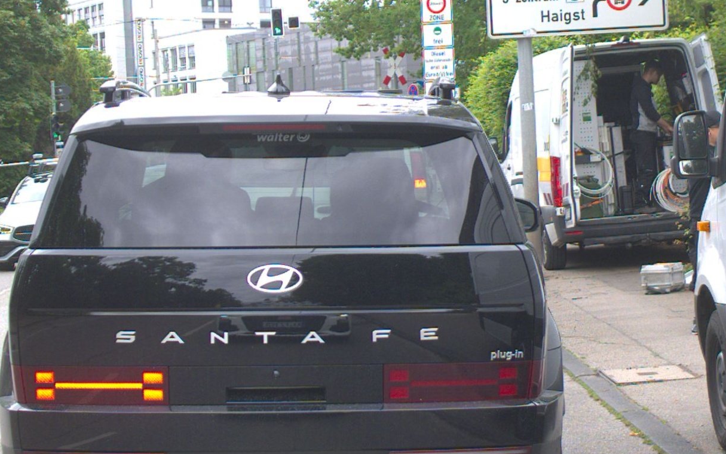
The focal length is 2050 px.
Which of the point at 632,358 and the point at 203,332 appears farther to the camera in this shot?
the point at 632,358

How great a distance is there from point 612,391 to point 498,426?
269 inches

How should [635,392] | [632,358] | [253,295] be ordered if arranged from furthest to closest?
[632,358] → [635,392] → [253,295]

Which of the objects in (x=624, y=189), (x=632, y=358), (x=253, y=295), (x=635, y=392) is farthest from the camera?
(x=624, y=189)

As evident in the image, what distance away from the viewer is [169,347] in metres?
6.16

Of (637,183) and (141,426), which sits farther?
(637,183)

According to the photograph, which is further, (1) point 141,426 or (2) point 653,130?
(2) point 653,130

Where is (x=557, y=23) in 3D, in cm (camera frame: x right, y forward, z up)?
(217, 2289, 227)

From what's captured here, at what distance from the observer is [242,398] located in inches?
243

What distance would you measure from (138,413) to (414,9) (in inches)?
2195

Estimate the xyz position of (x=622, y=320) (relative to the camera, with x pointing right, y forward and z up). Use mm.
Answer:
(2225, 17592, -793)

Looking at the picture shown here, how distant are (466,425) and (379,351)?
34 cm

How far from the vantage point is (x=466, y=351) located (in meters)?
6.15

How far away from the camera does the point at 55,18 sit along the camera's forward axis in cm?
5924

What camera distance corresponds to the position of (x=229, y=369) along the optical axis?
6.21 meters

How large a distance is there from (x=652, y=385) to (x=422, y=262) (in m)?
7.08

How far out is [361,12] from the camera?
6351 centimetres

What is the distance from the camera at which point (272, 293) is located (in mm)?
6325

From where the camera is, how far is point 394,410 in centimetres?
610

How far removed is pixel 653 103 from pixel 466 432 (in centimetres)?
1755

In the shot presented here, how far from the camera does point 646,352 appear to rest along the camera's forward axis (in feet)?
48.9

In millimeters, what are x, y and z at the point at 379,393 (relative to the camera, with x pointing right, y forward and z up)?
(48, 6150, -496)

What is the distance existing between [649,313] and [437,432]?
12.1 metres
